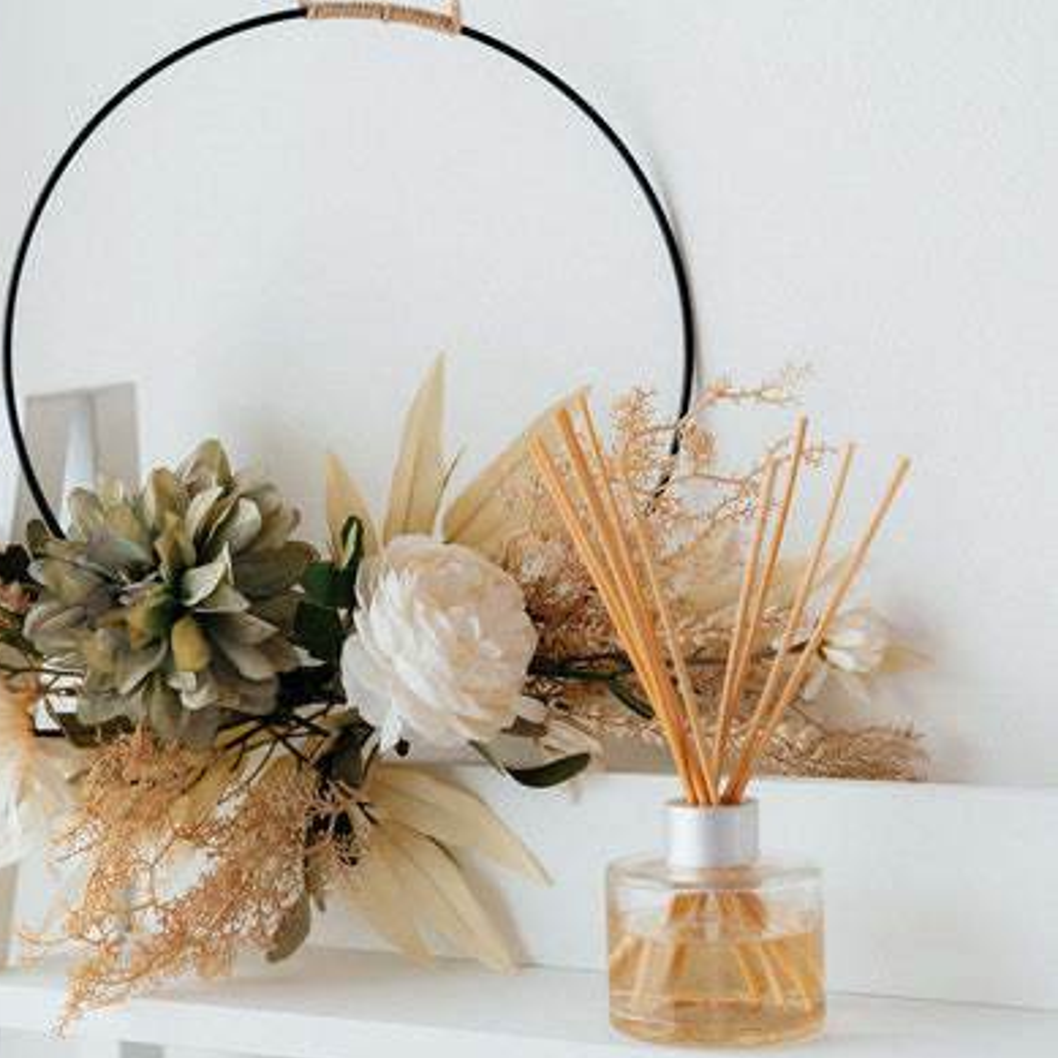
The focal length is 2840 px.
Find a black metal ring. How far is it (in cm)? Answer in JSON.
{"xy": [267, 23], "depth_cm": 110.2}
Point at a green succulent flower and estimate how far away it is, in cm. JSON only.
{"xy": [172, 596], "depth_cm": 98.4}
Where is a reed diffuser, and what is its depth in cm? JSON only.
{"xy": [711, 866], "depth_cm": 90.6}
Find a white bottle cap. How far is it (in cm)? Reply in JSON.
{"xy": [713, 836], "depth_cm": 90.7}
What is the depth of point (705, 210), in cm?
105.6
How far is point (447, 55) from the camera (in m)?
1.103
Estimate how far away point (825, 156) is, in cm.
103.4
